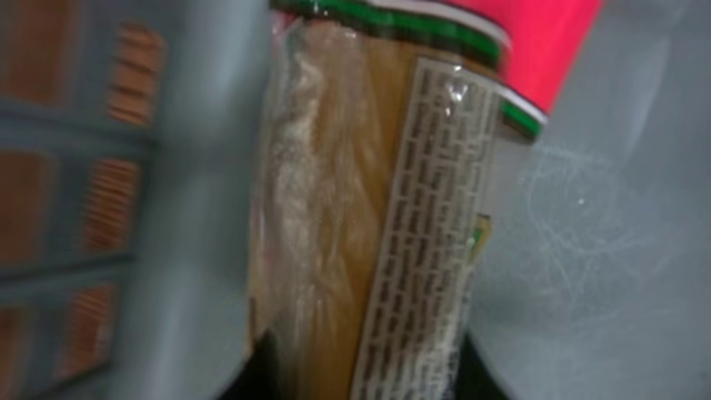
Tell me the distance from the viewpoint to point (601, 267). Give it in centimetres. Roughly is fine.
10 cm
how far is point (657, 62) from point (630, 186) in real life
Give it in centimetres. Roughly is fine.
3 cm
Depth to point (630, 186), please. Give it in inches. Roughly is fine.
4 in
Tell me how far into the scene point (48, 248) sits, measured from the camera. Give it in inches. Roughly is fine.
4 in
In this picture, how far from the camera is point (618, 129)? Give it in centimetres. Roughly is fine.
9 cm
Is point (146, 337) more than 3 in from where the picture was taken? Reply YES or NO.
YES
